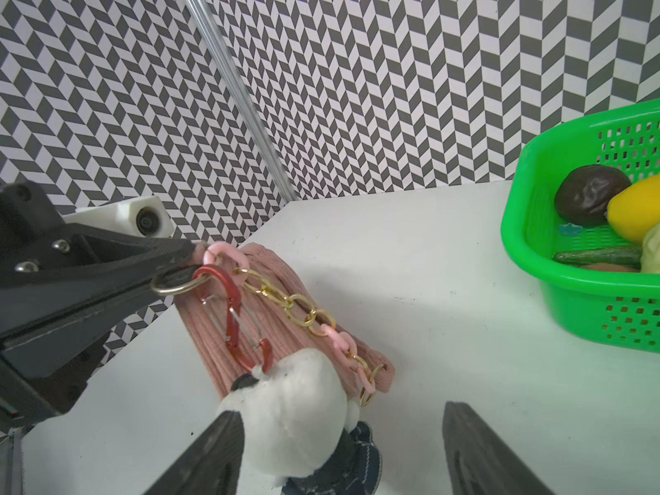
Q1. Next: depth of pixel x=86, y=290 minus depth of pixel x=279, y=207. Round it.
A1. -70cm

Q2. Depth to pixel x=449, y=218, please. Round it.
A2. 44cm

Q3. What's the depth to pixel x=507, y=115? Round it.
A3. 43cm

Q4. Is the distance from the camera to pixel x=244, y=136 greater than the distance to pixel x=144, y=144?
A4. yes

